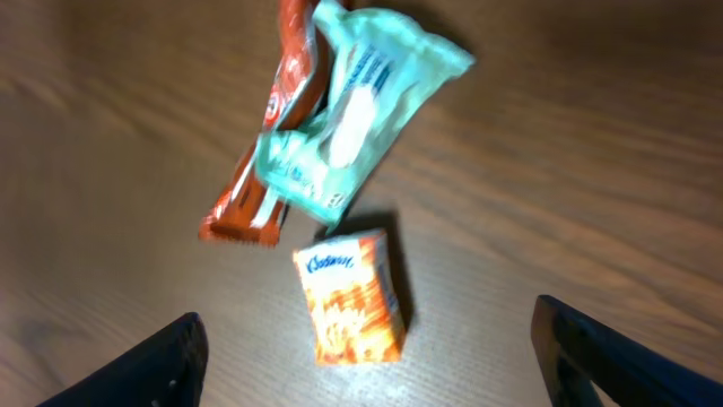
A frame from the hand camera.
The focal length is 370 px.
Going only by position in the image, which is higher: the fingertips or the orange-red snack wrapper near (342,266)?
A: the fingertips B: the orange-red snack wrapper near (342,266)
B
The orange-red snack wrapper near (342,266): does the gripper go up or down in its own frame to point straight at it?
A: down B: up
A
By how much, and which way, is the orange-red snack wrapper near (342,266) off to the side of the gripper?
0.4 in left
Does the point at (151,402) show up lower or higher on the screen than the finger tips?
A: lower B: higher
A
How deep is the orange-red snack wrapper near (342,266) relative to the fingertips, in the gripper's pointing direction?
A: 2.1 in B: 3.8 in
B
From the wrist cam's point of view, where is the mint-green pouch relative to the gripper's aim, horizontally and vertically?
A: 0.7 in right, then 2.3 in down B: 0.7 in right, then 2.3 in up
B
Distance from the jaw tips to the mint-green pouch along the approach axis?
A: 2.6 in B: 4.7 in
B
